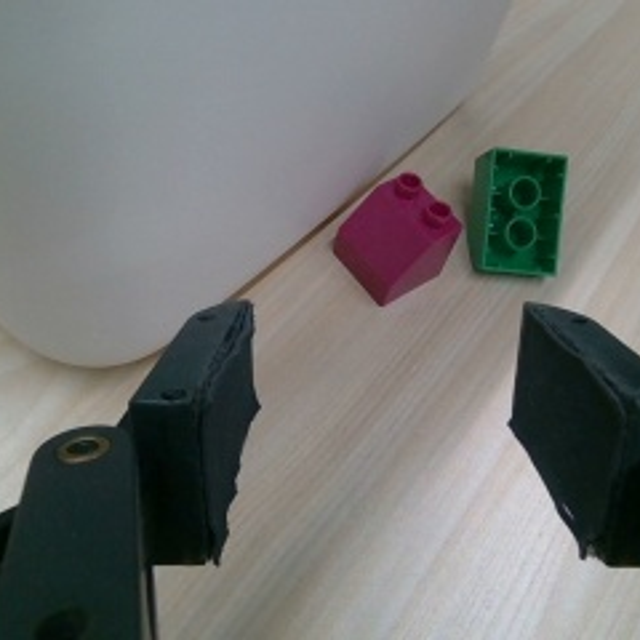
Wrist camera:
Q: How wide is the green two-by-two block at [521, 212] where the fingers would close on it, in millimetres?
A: 37
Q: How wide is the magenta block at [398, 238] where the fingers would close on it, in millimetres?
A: 42
